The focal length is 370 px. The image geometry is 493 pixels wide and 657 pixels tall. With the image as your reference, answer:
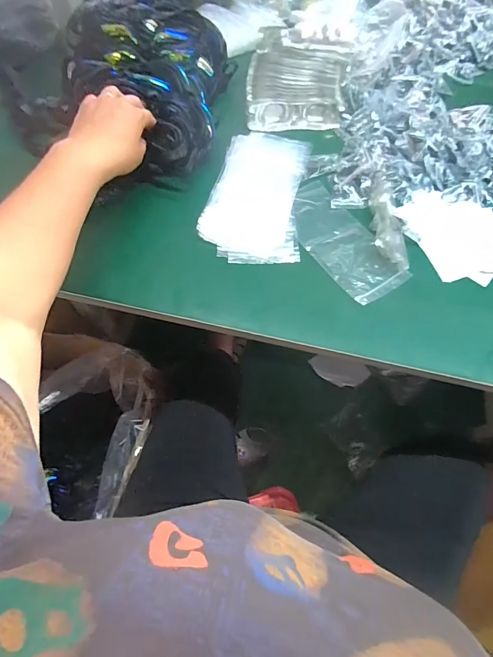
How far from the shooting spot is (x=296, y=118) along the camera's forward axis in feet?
2.08

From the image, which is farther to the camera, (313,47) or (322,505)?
(322,505)

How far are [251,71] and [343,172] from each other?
261 millimetres

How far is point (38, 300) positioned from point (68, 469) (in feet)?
2.47

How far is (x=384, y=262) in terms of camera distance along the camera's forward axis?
20.33 inches

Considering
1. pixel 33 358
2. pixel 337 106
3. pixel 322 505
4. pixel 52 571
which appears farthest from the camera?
pixel 322 505

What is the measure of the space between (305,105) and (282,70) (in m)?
0.09

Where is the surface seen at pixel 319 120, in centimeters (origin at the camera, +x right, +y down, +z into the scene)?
(12.3, -34.9, 62.6)

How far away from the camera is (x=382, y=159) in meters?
0.57

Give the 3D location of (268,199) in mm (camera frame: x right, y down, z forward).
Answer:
(33, -192, 556)

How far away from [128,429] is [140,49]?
2.154 feet

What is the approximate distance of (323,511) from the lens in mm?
1178

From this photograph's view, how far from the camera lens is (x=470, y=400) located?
1.18 meters

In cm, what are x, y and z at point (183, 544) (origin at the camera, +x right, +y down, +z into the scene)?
(-4.0, 13.9, 24.1)

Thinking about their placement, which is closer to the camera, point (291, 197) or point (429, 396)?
point (291, 197)

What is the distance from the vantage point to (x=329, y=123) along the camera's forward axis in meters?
0.64

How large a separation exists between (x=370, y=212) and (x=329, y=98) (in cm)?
22.1

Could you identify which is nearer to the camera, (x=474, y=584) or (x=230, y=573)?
(x=230, y=573)

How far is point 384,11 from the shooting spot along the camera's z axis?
0.71 metres

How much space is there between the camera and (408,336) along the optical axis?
49.5 centimetres

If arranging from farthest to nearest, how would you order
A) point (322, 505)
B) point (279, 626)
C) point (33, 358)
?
1. point (322, 505)
2. point (33, 358)
3. point (279, 626)

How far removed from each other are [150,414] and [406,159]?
0.66 meters

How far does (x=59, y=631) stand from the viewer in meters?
0.17
